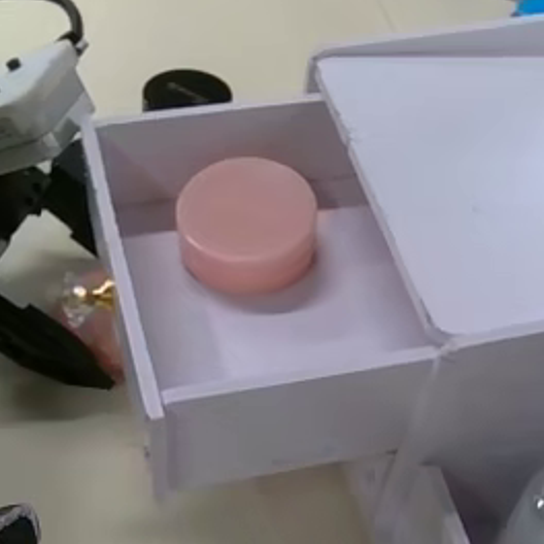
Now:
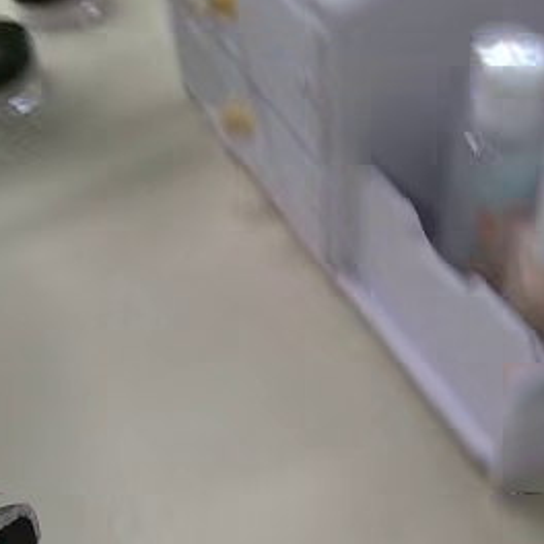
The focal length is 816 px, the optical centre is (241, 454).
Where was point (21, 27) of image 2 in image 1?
hidden
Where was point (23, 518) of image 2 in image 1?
on the gripper
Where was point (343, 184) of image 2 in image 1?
[403, 476]
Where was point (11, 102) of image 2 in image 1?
hidden
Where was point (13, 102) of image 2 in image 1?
hidden
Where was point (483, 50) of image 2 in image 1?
out of view
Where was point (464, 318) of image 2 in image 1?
out of view
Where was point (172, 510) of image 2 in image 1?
out of view
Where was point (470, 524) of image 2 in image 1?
out of view
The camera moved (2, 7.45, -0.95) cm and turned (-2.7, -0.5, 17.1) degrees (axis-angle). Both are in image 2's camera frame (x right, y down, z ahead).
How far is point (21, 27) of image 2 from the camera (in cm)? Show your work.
Match in image 1: hidden, so can't triangulate
Estimated depth ≈ 42.5 cm
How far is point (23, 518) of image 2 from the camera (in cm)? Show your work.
Match in image 1: it moves with the camera, so can't triangulate
Estimated depth ≈ 10.2 cm
